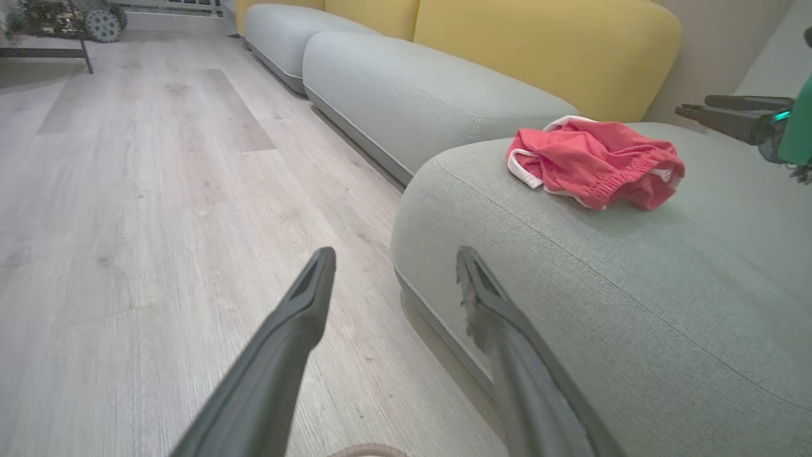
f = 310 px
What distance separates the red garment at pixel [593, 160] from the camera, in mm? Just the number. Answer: 360
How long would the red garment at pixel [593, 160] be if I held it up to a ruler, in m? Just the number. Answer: 0.210
